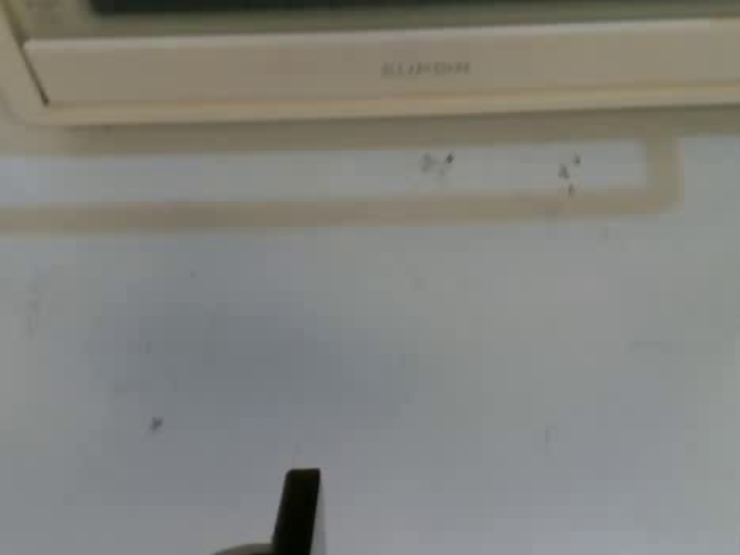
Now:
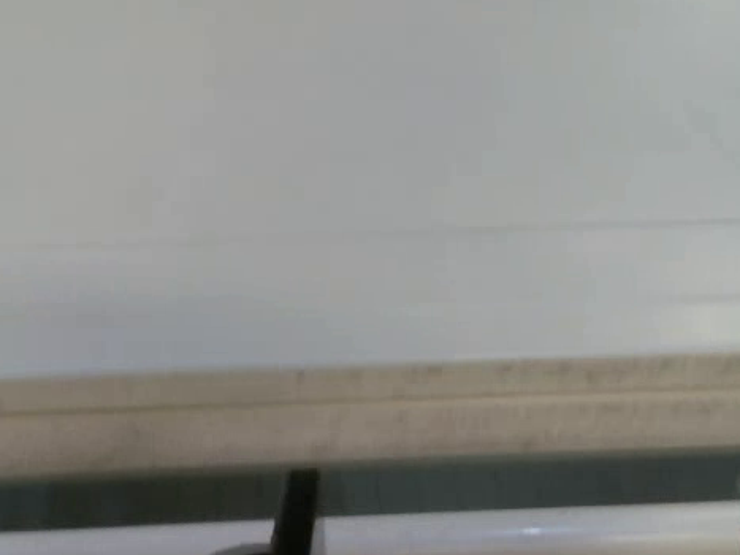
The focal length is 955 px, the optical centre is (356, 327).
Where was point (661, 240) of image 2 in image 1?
out of view
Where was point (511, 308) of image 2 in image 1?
out of view
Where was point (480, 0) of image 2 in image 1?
out of view
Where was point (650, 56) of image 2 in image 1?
out of view
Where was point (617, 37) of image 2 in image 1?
out of view
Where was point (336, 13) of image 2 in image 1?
out of view
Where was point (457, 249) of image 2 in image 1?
out of view
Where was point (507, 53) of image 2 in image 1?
out of view
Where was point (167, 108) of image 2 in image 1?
out of view
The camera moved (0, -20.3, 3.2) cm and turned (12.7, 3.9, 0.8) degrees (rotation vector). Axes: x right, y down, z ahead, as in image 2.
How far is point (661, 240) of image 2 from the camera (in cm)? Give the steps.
In image 1: out of view, so can't triangulate
Estimated depth ≈ 32.4 cm
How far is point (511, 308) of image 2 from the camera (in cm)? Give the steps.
In image 1: out of view, so can't triangulate
Estimated depth ≈ 30.3 cm
